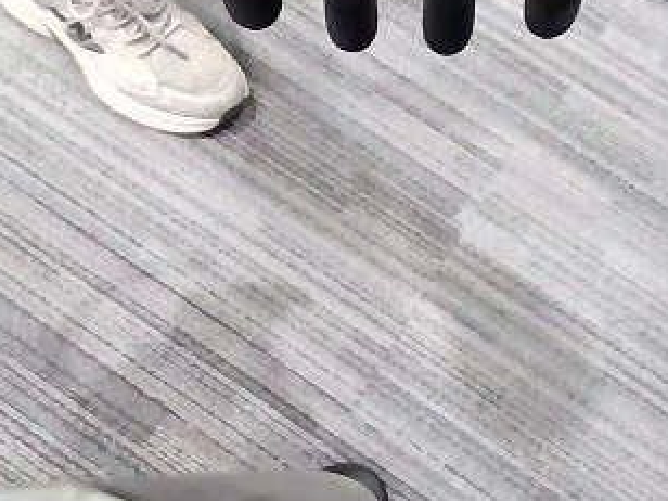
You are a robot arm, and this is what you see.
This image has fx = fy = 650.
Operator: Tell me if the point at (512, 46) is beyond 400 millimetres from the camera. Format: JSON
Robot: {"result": true}
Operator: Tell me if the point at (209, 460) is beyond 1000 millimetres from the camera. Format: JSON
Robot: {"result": false}
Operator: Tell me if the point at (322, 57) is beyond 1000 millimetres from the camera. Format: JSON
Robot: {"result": false}
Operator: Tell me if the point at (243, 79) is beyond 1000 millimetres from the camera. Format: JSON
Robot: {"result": false}
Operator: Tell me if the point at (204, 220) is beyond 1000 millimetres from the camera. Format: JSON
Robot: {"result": false}
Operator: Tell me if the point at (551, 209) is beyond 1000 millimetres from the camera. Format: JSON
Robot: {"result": false}
